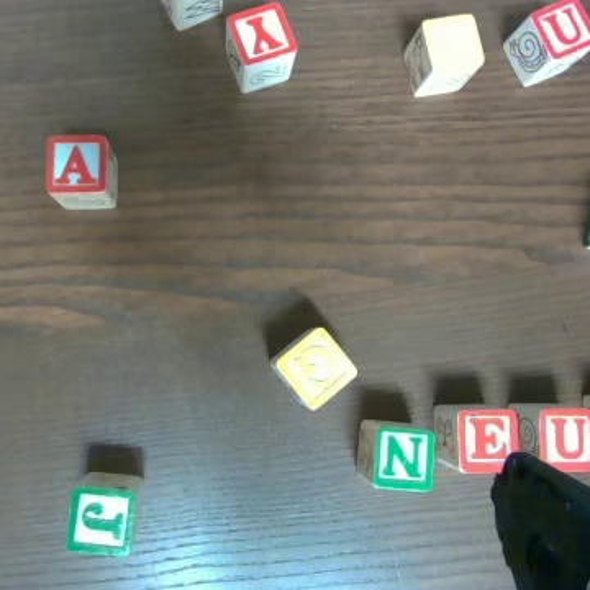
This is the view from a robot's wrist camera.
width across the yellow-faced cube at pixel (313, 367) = 3.1 centimeters
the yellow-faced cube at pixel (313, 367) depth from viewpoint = 26.0 centimeters
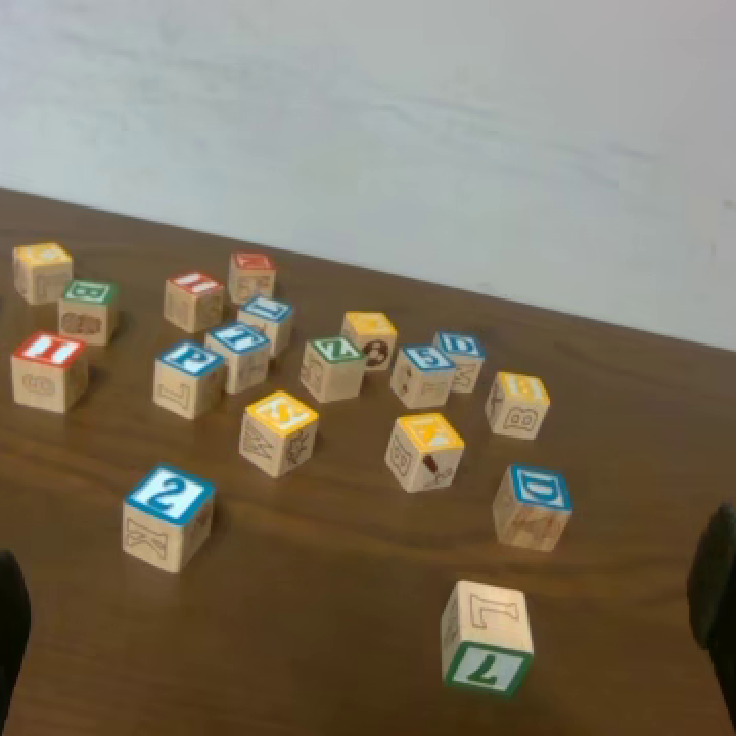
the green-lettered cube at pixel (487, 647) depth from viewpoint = 26.1 centimeters
